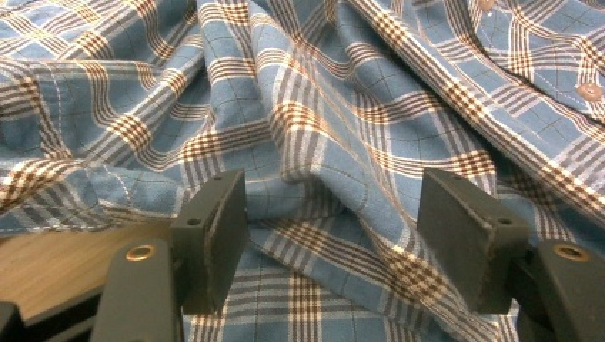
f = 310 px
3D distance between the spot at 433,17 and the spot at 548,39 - 0.075 m
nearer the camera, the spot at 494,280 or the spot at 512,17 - The spot at 494,280
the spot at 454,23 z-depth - 0.207 m
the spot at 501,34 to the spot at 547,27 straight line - 0.035 m
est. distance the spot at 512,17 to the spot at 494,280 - 0.222 m
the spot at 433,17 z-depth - 0.208 m
